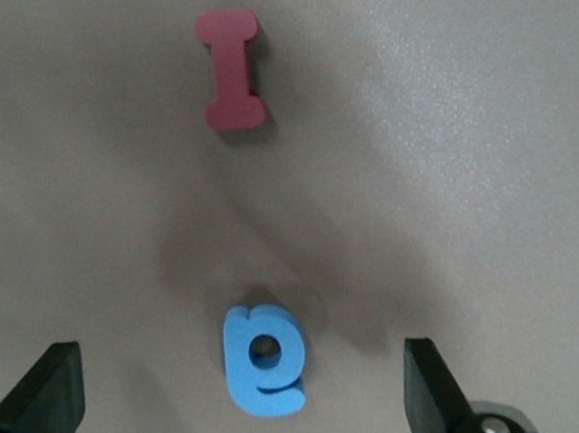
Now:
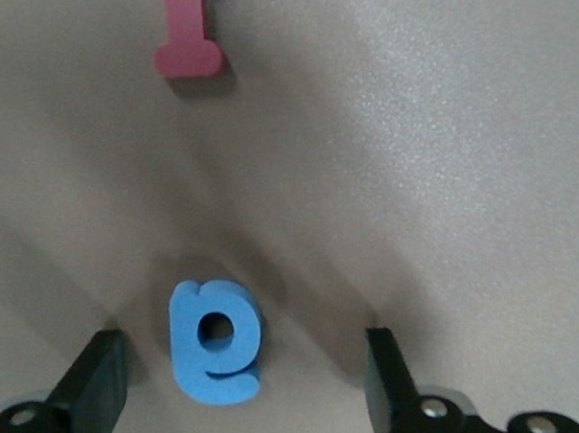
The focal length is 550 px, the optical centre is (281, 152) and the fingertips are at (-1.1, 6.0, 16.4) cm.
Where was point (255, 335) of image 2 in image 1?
[300, 354]
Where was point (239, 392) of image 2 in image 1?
[287, 405]
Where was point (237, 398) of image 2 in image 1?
[285, 410]
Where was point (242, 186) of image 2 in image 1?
[284, 220]
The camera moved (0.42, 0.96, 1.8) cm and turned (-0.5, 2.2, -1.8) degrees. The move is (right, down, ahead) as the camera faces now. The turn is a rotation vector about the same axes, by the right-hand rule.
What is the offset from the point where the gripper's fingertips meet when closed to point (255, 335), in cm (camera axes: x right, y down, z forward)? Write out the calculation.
Same point in image 1: (300, 354)
Lens distortion: small
With the camera's turn undone = (300, 354) rotated by (0.5, -2.2, 1.8) degrees = (273, 349)
Shift in x = 273 − 255 = 18 px
Pixels from centre = 273 − 281 = -8 px
Depth = (focal length × move right − pixels from centre × move ahead) / shift = (550 × 0.42 − (-8) × 1.8) / 18 = (231 − (-14.4)) / 18 = 245.4 / 18 = 13.6 cm
Right of the camera = (x − centre x) × depth / focal length = (255 − 281) × 13.6 / 550 = -0.6 cm
Down from the camera = (y − centre y) × depth / focal length = (335 − 152) × 13.6 / 550 = 4.5 cm
From the fingertips = (right, down, depth) − fingertips = (-0.6, 4.5, 13.6) − (-1.1, 6.0, 16.4) = (0.5, -1.5, -2.8) cm
Between the fingers? maybe
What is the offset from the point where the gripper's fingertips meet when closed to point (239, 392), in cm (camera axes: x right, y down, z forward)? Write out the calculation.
Same point in image 1: (287, 405)
Lens distortion: small
With the camera's turn undone = (287, 405) rotated by (0.5, -2.2, 1.8) degrees = (258, 399)
Shift in x = 258 − 239 = 19 px
Pixels from centre = 258 − 281 = -23 px
Depth = (focal length × move right − pixels from centre × move ahead) / shift = (550 × 0.42 − (-23) × 1.8) / 19 = (231 − (-41.4)) / 19 = 272.4 / 19 = 14.3 cm
Right of the camera = (x − centre x) × depth / focal length = (239 − 281) × 14.3 / 550 = -1.1 cm
Down from the camera = (y − centre y) × depth / focal length = (392 − 152) × 14.3 / 550 = 6.2 cm
From the fingertips = (right, down, depth) − fingertips = (-1.1, 6.2, 14.3) − (-1.1, 6.0, 16.4) = (0.0, 0.2, -2.1) cm
Between the fingers? yes
